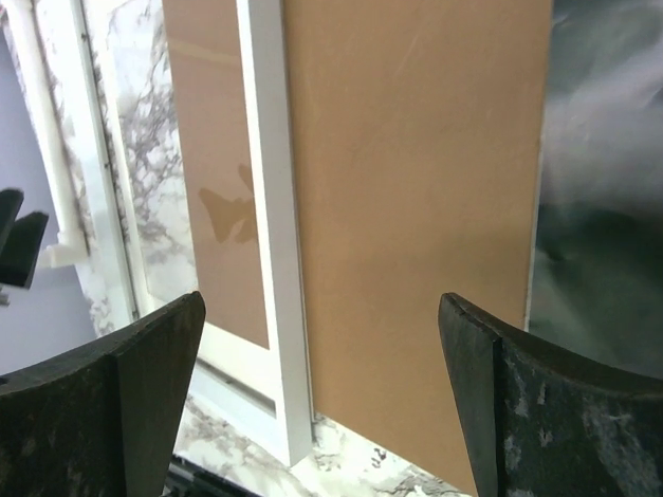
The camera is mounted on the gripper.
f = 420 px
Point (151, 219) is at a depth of 45 cm.
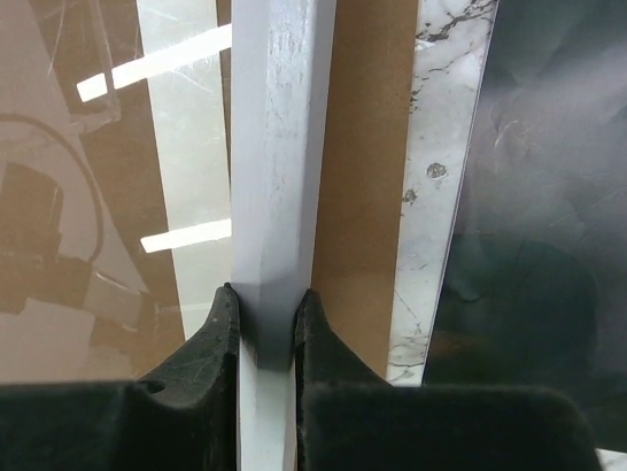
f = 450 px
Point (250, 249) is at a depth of 13 cm.
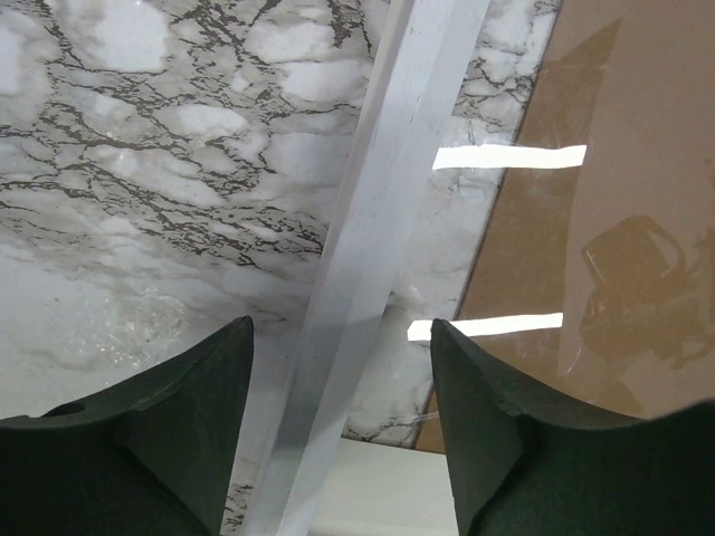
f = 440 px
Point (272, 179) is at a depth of 15 cm.
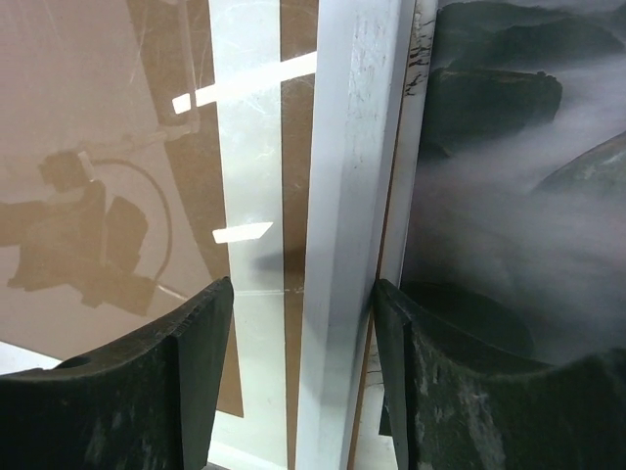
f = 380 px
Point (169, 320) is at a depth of 10 cm.
